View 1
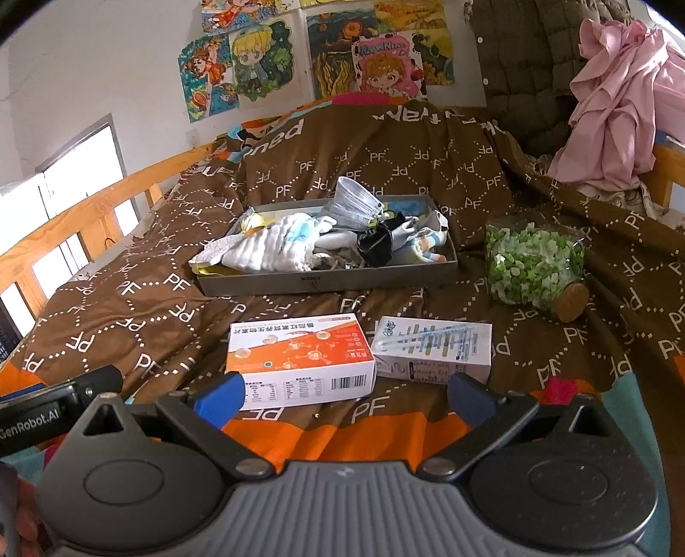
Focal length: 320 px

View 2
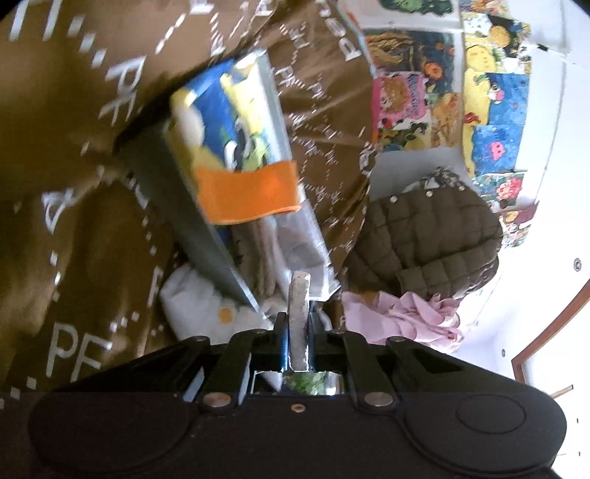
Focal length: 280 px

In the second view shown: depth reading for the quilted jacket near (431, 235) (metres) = 0.875
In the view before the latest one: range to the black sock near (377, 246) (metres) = 0.376
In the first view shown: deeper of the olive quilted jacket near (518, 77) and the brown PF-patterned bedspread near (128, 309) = olive quilted jacket
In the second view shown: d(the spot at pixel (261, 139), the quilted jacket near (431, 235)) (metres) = 0.734
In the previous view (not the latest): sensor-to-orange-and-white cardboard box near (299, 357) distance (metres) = 0.266
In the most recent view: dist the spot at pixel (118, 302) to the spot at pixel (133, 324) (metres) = 0.015
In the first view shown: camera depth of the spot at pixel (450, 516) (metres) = 0.042
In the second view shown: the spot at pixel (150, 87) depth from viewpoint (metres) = 0.100
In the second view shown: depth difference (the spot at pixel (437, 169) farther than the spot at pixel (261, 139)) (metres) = 0.673
